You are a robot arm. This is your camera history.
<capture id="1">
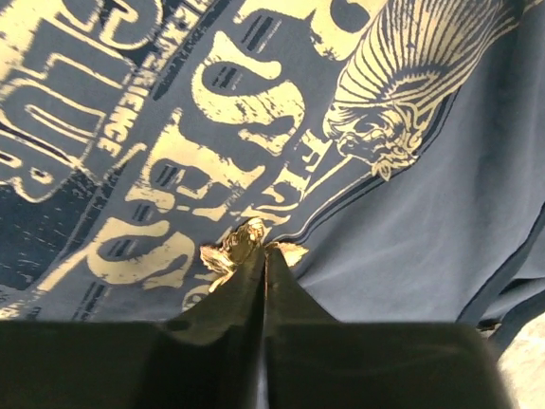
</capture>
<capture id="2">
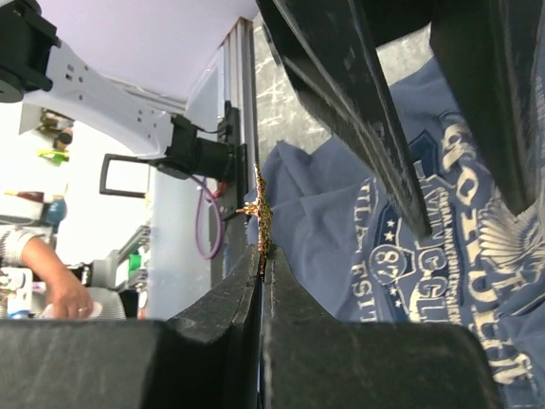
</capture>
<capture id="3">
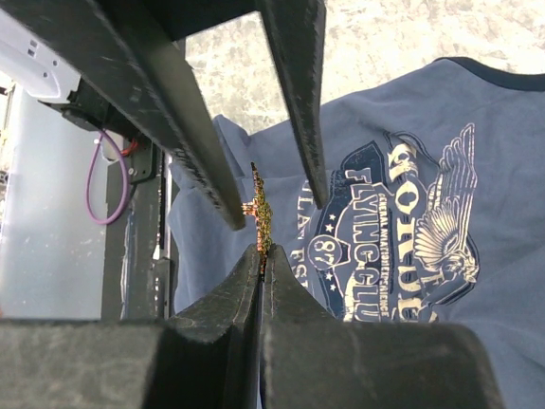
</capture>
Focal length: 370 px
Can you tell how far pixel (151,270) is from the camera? The depth is 515 mm.
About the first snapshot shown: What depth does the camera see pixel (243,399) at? It's roughly 70 mm from the lens.
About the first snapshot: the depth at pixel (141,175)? 115 mm or so.
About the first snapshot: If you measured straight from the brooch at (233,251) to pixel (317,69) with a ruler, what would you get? Approximately 72 mm.
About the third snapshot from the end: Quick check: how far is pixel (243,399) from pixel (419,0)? They're about 126 mm apart.
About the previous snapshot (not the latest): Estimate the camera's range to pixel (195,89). I'd say 876 mm.
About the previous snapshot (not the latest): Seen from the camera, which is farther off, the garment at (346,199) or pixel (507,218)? I'd go with the garment at (346,199).
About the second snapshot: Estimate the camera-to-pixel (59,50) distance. Roughly 369 mm from the viewpoint.
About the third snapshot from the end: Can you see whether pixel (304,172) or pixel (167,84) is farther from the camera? Pixel (304,172), by depth.
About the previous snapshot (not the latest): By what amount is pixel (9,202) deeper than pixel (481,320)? It's 1973 mm deeper.
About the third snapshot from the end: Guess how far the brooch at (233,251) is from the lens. About 142 mm.
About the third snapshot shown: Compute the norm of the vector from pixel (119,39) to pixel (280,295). They're about 73 mm apart.
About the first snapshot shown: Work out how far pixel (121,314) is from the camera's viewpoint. It's about 135 mm away.
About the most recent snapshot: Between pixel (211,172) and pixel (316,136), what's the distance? Somewhere around 35 mm.
